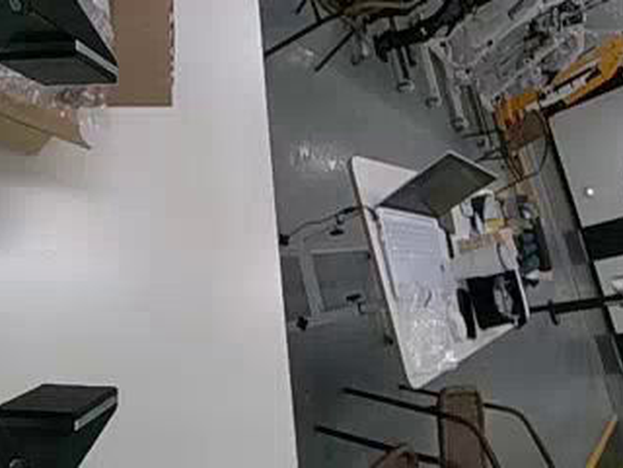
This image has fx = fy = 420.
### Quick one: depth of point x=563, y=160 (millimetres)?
It's 9119mm away.

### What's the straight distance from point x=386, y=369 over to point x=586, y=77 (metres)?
Somewhere around 5.050m.

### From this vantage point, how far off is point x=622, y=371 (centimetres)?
I'd say 803.6cm.

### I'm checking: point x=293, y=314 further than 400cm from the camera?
no

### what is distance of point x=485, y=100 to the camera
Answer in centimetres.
510.1cm, roughly.

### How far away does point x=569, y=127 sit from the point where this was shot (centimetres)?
909.7cm or so.

